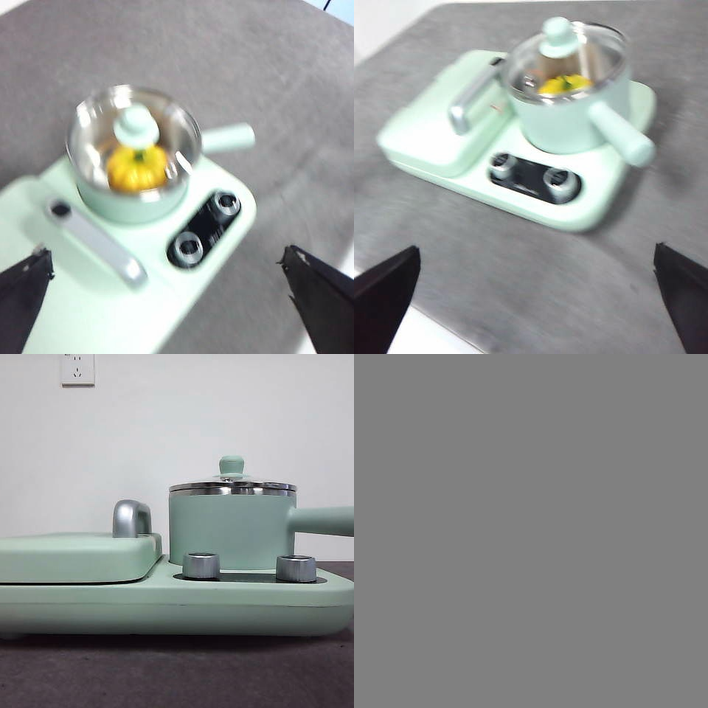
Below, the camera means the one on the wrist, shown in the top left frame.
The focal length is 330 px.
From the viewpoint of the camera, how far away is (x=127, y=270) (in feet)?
1.106

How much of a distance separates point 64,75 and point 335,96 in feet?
1.732

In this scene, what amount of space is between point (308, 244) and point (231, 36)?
0.465 meters

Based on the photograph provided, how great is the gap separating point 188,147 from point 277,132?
0.269 m

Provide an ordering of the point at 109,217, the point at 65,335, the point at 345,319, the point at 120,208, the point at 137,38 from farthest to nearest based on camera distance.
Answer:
the point at 137,38
the point at 109,217
the point at 120,208
the point at 65,335
the point at 345,319

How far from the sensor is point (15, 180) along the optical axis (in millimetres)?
502

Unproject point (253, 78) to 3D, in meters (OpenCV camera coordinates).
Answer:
(0.152, -0.196, 0.673)

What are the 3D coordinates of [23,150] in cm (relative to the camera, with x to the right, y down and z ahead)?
(-24.4, -4.2, 52.8)

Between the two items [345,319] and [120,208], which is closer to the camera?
[345,319]

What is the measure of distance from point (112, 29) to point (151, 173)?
423mm

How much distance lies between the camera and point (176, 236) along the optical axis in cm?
43.0

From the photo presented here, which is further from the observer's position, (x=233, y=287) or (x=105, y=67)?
(x=105, y=67)

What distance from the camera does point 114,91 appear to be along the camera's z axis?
1.358 feet

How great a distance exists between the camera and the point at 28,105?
0.572 m

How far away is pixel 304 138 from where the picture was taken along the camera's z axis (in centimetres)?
61.6

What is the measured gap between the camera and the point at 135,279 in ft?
1.115

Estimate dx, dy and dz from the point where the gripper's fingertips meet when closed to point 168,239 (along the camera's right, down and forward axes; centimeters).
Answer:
(-0.8, 5.1, 30.6)

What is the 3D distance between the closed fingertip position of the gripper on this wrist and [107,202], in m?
0.262

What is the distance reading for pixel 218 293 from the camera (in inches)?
18.14

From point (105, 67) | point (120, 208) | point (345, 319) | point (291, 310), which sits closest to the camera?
point (345, 319)

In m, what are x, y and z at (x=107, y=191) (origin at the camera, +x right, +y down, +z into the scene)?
(-0.073, 0.015, 0.353)

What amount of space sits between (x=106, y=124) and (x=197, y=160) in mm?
119

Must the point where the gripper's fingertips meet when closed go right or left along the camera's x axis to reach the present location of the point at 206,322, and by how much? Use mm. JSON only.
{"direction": "right", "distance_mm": 41}

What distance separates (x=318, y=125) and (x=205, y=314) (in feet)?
1.331

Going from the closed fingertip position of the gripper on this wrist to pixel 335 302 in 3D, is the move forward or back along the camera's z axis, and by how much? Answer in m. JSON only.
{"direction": "back", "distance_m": 0.033}

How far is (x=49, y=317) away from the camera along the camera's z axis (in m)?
0.340
